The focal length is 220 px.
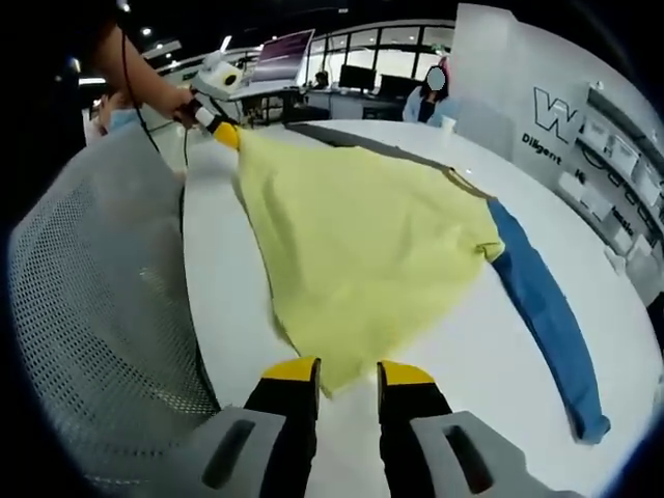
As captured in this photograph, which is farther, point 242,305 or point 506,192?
point 506,192

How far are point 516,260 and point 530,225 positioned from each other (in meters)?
0.18

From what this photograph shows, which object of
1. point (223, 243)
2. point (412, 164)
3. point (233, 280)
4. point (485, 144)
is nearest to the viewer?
point (233, 280)

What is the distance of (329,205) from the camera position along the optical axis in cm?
25.2

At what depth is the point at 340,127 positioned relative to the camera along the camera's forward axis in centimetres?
58.3

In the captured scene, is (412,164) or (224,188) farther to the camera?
(412,164)

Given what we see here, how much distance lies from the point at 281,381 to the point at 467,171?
55.6 centimetres

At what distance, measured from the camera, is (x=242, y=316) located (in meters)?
0.15

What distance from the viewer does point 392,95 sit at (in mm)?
2214

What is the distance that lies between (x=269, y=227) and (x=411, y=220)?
0.529ft

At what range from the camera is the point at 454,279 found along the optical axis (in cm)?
19.1

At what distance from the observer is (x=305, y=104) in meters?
2.46

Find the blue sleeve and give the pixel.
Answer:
[550, 311]

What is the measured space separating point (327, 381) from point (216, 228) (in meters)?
0.20

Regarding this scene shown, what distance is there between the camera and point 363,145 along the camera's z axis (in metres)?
0.45

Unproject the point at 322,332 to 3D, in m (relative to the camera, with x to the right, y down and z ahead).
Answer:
(-0.015, 0.049, 0.141)

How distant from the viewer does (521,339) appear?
0.15m

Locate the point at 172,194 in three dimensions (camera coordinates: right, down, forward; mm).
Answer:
(-258, -97, 244)
